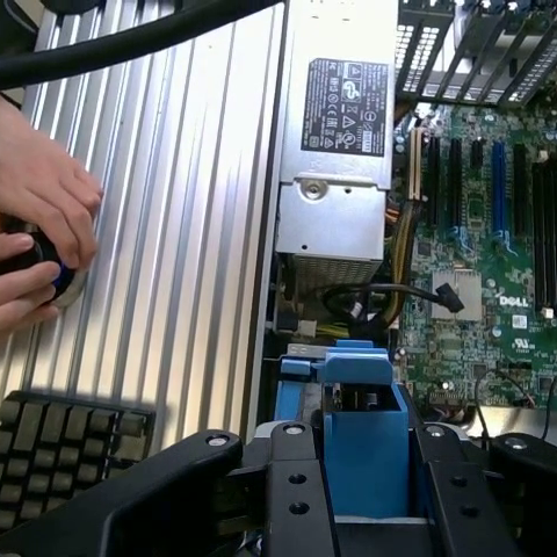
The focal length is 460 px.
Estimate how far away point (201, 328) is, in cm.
42.3
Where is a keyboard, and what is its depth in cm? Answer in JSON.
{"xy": [55, 446], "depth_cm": 36.9}
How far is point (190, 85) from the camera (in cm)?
46.7
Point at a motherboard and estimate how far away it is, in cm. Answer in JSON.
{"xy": [555, 229], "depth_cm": 42.5}
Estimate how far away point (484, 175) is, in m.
0.435
